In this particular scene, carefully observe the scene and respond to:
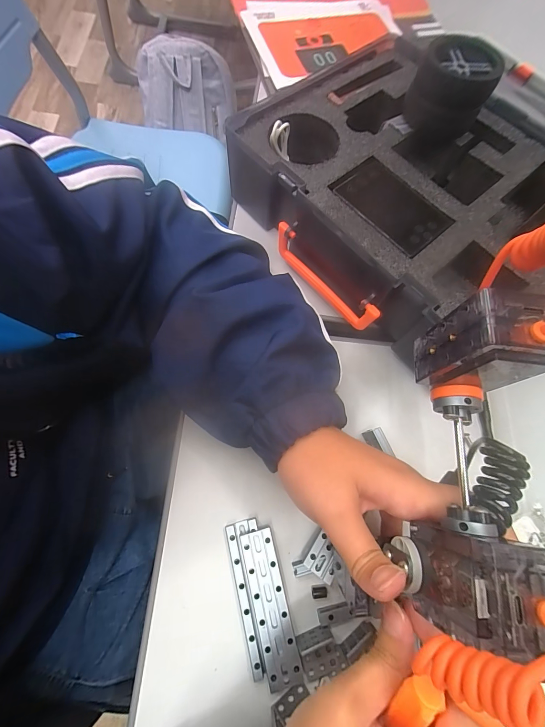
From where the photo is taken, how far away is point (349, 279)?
10.97 inches

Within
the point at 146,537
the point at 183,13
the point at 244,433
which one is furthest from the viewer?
the point at 183,13

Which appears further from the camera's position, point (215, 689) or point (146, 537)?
point (146, 537)

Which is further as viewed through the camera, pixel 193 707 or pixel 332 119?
pixel 332 119

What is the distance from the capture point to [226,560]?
0.753 feet

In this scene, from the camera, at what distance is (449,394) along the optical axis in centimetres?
15.2

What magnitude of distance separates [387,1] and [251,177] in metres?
0.447

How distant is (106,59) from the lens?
118.0cm

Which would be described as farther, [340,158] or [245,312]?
[340,158]

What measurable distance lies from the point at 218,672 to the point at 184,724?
3.3 cm

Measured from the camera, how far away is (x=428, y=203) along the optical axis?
259 millimetres

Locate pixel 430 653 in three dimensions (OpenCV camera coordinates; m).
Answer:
(0.053, 0.096, 0.102)

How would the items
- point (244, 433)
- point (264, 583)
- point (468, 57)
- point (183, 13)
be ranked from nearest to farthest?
1. point (244, 433)
2. point (264, 583)
3. point (468, 57)
4. point (183, 13)

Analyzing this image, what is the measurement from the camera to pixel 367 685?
0.475 ft

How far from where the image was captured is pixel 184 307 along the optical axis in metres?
0.213

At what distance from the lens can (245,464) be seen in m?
0.252

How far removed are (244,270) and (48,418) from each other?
186 millimetres

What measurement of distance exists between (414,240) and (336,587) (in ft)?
0.906

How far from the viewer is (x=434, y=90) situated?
0.858 feet

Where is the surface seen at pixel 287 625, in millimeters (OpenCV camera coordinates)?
(10, 182, 214)

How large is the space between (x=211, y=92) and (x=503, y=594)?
113.1 centimetres

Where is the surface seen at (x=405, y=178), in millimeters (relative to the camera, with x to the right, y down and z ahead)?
(115, -160, 266)

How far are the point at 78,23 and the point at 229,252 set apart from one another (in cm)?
185.2
